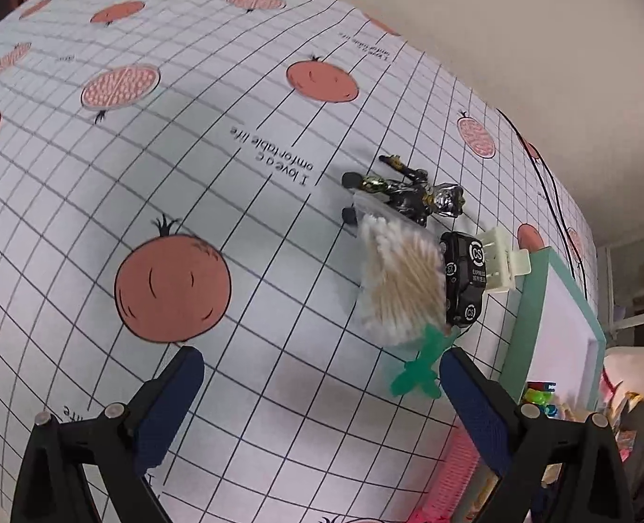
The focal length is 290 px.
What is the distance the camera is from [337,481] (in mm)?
142

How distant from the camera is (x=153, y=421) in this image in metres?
0.07

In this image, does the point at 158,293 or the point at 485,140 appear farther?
the point at 485,140

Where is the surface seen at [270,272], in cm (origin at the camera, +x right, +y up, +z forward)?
(-2.9, -0.6, 16.5)

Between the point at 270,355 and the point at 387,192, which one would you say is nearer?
the point at 270,355

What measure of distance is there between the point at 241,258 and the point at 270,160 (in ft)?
0.23

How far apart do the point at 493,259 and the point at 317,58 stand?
0.804 ft

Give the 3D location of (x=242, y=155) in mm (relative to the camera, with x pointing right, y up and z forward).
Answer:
(-53, 71, 180)

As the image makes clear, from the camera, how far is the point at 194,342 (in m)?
0.14

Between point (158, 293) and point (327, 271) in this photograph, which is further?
point (327, 271)

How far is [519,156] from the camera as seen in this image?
0.32 metres

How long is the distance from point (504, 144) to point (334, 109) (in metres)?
0.26

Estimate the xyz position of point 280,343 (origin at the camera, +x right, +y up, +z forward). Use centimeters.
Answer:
(-2.3, -4.6, 15.7)

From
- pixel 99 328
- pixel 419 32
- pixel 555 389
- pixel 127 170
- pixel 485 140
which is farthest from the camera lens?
pixel 419 32

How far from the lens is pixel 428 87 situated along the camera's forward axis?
0.29 meters

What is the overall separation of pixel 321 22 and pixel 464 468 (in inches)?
18.06

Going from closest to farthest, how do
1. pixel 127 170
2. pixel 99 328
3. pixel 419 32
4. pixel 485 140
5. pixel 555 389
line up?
pixel 99 328 → pixel 127 170 → pixel 555 389 → pixel 485 140 → pixel 419 32

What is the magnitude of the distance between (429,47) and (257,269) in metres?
0.44

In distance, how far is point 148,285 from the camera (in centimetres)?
14.0

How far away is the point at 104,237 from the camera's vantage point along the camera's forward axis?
0.14 metres

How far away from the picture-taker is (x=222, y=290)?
15.3 cm

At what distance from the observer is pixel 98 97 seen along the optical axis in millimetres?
152

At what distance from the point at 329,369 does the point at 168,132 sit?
188 mm
